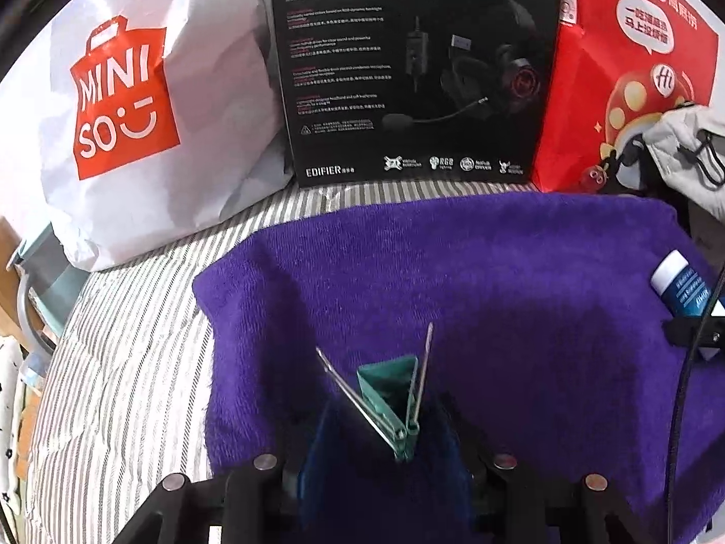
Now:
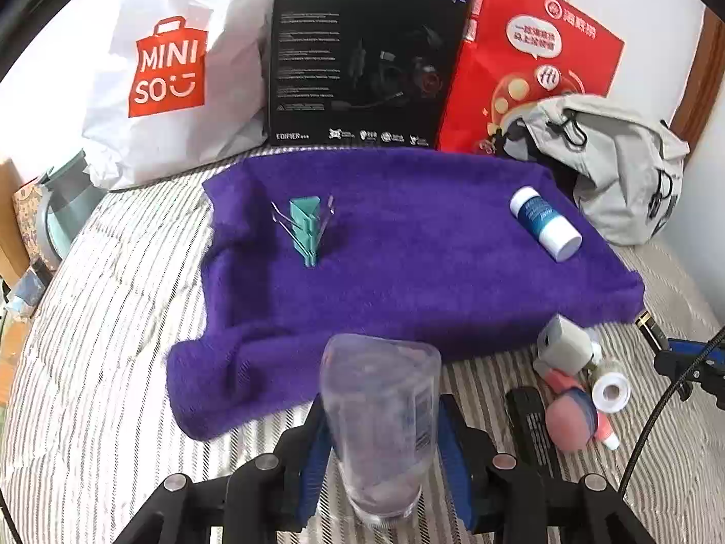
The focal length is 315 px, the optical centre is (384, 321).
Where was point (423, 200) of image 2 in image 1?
[551, 283]
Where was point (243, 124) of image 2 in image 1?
[252, 161]
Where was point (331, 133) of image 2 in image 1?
[387, 163]
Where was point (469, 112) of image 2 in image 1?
[578, 128]
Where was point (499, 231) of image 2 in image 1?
[646, 324]
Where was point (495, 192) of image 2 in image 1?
[623, 249]
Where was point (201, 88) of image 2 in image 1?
[168, 119]
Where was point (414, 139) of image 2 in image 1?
[504, 166]
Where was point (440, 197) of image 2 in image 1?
[569, 272]
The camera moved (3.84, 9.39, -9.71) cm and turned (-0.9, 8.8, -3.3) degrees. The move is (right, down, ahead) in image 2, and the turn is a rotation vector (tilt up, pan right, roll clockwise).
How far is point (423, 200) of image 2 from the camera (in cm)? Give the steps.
Same point in image 1: (551, 283)
Lens distortion: too large to triangulate
Depth by eye ≈ 28.3 cm
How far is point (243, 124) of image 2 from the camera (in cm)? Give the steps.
Same point in image 1: (252, 161)
Lens distortion: too large to triangulate
Depth by eye ≈ 27.8 cm
